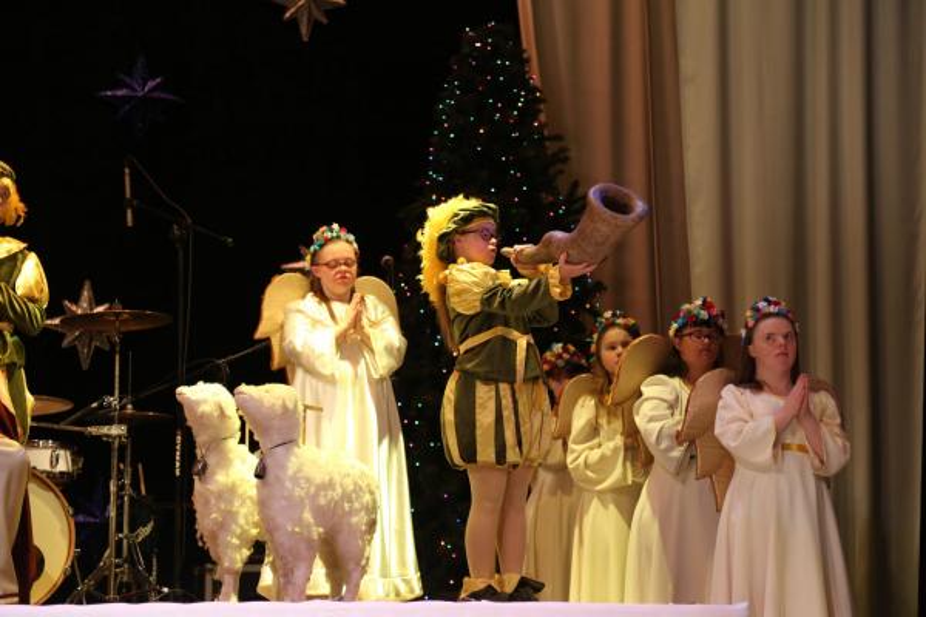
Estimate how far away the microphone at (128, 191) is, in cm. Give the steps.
Edges: (127, 163), (130, 227)
True size parallel to the image plane ≈ 32.0 cm
Apparent size = √((130 - 127)² + (227 - 163)²) = 64 px
Focal length ≈ 2470 px
Distance = focal length · true size / apparent size = 2470 · 32.0 / 64 = 1235.0 cm
